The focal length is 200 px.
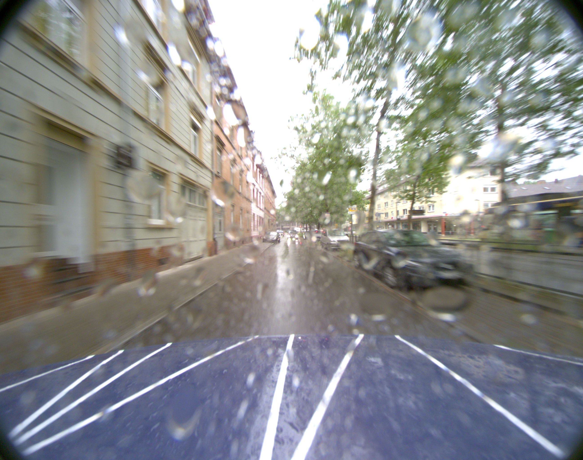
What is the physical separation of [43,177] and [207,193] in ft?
22.5

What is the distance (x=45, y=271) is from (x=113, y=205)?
6.27ft

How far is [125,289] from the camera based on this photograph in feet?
17.4

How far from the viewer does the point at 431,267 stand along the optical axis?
4.37m

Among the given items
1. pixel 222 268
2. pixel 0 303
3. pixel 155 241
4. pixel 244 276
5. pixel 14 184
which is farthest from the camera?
pixel 222 268

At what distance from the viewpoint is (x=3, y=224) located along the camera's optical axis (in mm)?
3157

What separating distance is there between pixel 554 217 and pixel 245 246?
2068 cm

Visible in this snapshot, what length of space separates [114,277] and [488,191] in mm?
51698

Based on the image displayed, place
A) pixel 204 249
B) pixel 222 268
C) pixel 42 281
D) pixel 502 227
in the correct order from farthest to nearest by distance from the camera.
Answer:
pixel 502 227 > pixel 204 249 > pixel 222 268 > pixel 42 281

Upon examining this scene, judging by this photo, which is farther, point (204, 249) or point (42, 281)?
point (204, 249)

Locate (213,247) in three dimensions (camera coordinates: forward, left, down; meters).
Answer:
(11.44, 4.44, 0.86)

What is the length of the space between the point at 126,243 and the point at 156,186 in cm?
269

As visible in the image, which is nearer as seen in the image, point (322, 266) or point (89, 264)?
point (89, 264)

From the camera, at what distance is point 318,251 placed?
15.9 meters

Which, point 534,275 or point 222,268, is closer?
point 534,275

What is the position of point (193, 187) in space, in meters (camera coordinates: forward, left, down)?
(9.48, 4.58, -2.08)

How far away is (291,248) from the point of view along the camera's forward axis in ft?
57.8

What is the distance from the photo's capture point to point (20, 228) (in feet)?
11.0

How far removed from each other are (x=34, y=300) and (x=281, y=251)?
504 inches

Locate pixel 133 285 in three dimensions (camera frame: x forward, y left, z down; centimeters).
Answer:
(562, 437, 145)

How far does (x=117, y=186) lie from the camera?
17.3ft

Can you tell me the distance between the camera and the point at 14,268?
3.27 metres

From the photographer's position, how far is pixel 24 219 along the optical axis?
11.2 ft
